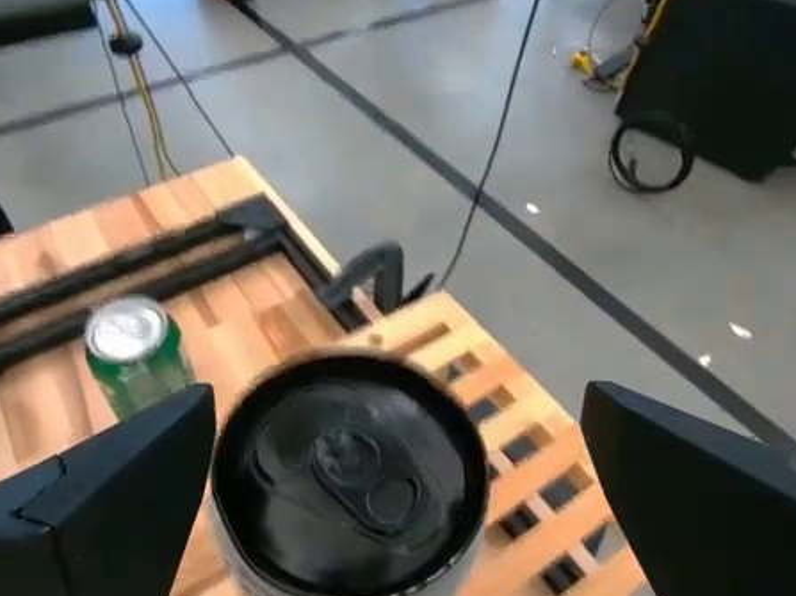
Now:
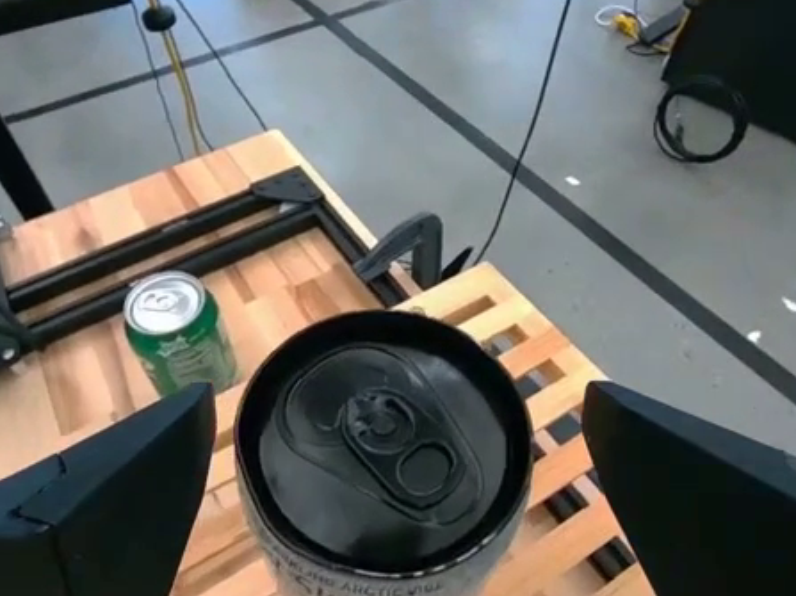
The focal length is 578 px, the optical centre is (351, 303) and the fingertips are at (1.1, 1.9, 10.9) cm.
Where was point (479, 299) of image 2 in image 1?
[436, 326]
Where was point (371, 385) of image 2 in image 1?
[336, 422]
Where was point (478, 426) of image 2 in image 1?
[437, 456]
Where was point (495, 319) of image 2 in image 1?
[451, 345]
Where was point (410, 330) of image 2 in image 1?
[372, 367]
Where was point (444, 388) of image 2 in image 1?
[405, 423]
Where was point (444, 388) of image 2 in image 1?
[405, 424]
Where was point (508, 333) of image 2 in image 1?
[462, 360]
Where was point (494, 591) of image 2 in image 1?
out of view
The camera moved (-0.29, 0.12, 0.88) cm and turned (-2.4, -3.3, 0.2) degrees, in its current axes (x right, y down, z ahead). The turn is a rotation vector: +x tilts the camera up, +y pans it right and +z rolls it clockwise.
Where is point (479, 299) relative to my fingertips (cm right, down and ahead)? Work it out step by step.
In image 1: (436, 326)
Lens distortion: small
With the camera's turn undone = (436, 326) rotated by (2.4, 3.3, -0.2) degrees = (470, 302)
Shift in x = 470 - 479 = -9 px, too small to triangulate
Estimated depth ≈ 32.4 cm
Right of the camera = (x - centre x) * depth / focal length = (479 - 351) * 32.4 / 578 = 7.2 cm
Down from the camera = (y - centre y) * depth / focal length = (299 - 303) * 32.4 / 578 = -0.2 cm
Offset = (right, down, depth) - fingertips = (7.2, -0.2, 32.4) - (1.1, 1.9, 10.9) = (6.1, -2.1, 21.5) cm
Would closing now pinch that exact spot? no
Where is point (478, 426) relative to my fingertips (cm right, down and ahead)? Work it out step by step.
In image 1: (437, 456)
Lens distortion: small
With the camera's turn undone = (437, 456) rotated by (2.4, 3.3, -0.2) degrees = (471, 431)
Shift in x = 471 - 478 = -7 px, too small to triangulate
Estimated depth ≈ 11.1 cm
Right of the camera = (x - centre x) * depth / focal length = (478 - 351) * 11.1 / 578 = 2.4 cm
Down from the camera = (y - centre y) * depth / focal length = (426 - 303) * 11.1 / 578 = 2.4 cm
Offset = (right, down, depth) - fingertips = (2.4, 2.4, 11.1) - (1.1, 1.9, 10.9) = (1.3, 0.5, 0.2) cm
Would closing now pinch that exact spot? yes
